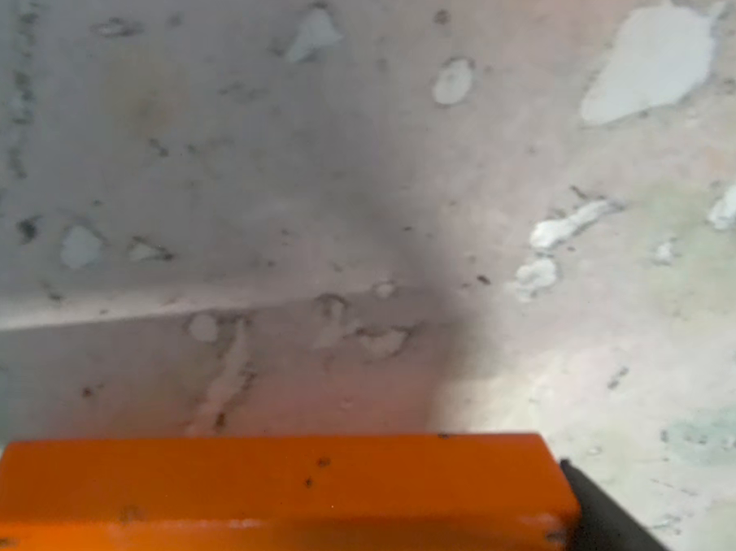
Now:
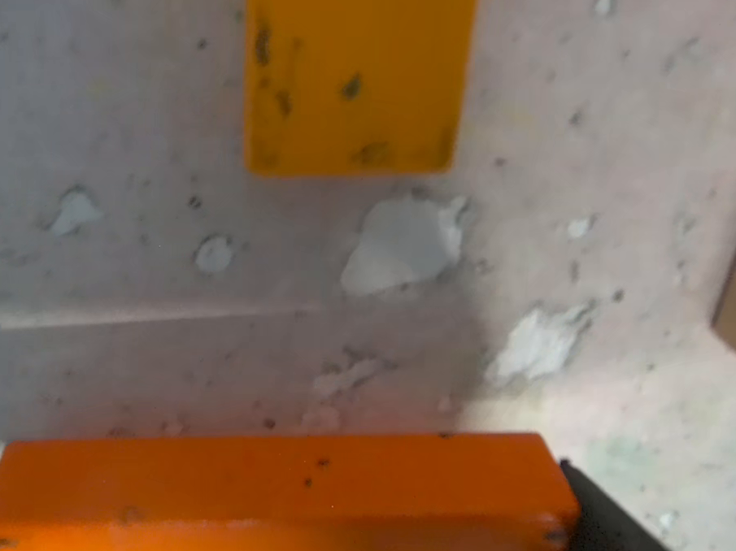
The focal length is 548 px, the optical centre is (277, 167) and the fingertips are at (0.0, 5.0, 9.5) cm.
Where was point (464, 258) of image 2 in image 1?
[712, 76]
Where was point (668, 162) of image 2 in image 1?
out of view
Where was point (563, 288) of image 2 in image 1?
out of view
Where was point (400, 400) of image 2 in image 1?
[620, 247]
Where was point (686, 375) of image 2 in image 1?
out of view
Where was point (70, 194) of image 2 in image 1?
[310, 12]
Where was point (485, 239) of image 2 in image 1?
out of view
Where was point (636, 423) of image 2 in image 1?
out of view
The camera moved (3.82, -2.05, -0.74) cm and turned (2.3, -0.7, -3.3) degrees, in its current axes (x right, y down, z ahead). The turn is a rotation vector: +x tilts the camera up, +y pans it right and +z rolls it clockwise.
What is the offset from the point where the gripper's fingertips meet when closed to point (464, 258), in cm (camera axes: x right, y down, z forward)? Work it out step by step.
Match in image 1: (712, 76)
Lens distortion: small
With the camera's turn undone = (712, 76) rotated by (-2.3, 0.7, 3.3) degrees = (725, 123)
Shift in x = 725 - 464 = 261 px
Pixels from centre = 725 - 277 = 448 px
Depth = (focal length × move right - pixels from centre × move ahead) / shift = (548 × 3.82 - 448 × (-0.74)) / 261 = (2093.36 - (-331.52)) / 261 = 2424.88 / 261 = 9.3 cm
Right of the camera = (x - centre x) × depth / focal length = (464 - 277) × 9.3 / 548 = 3.2 cm
Down from the camera = (y - centre y) × depth / focal length = (258 - 167) × 9.3 / 548 = 1.5 cm
From the fingertips = (right, down, depth) - fingertips = (3.2, 1.5, 9.3) - (0.0, 5.0, 9.5) = (3.2, -3.5, -0.2) cm
Between the fingers? no
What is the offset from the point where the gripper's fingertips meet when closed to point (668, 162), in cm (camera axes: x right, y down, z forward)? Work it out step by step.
Match in image 1: out of view, so can't triangulate
Estimated depth ≈ 8.9 cm
Right of the camera = (x - centre x) × depth / focal length = (668 - 277) × 8.9 / 548 = 6.4 cm
Down from the camera = (y - centre y) × depth / focal length = (162 - 167) × 8.9 / 548 = -0.1 cm
From the fingertips = (right, down, depth) - fingertips = (6.4, -0.1, 8.9) - (0.0, 5.0, 9.5) = (6.4, -5.1, -0.6) cm
Between the fingers? no
